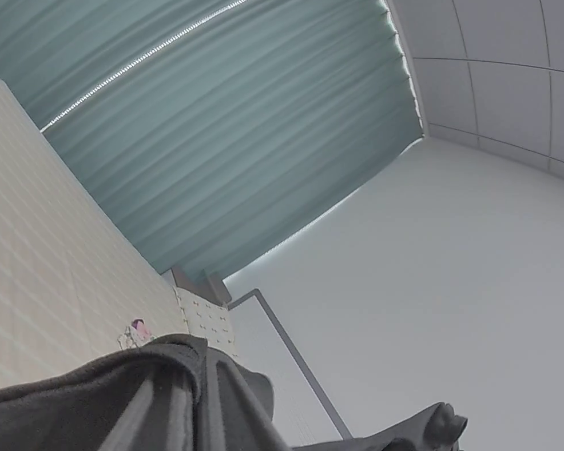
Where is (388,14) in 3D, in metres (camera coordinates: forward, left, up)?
(2.053, -0.943, 1.616)

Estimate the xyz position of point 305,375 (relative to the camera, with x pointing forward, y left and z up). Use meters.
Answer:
(1.547, -0.157, -0.801)

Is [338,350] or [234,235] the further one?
[234,235]

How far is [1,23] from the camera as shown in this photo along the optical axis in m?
0.928

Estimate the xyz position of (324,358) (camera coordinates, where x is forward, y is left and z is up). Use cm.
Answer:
(159.5, -25.5, -71.5)

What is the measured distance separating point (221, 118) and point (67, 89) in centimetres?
97.2

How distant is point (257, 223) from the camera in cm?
229.1

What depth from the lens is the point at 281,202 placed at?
230.4 cm

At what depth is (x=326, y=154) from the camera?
7.560ft

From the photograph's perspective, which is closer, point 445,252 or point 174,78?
point 174,78

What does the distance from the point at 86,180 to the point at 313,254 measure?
65.27 inches

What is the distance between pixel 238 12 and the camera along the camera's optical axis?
5.111ft

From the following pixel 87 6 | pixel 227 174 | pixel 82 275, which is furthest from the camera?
pixel 227 174

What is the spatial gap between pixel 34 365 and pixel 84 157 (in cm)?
145.8

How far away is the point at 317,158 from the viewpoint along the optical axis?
7.478 feet

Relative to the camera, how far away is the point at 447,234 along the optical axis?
190.3cm

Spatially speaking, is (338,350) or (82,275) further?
(338,350)

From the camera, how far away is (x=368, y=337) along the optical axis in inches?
63.40

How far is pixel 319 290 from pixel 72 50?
2.108 meters

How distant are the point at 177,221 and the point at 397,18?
232.0 centimetres

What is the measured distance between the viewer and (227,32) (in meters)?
1.583

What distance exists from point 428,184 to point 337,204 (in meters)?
0.736

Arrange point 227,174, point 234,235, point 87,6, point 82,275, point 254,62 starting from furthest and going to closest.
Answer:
point 234,235 → point 227,174 → point 254,62 → point 87,6 → point 82,275
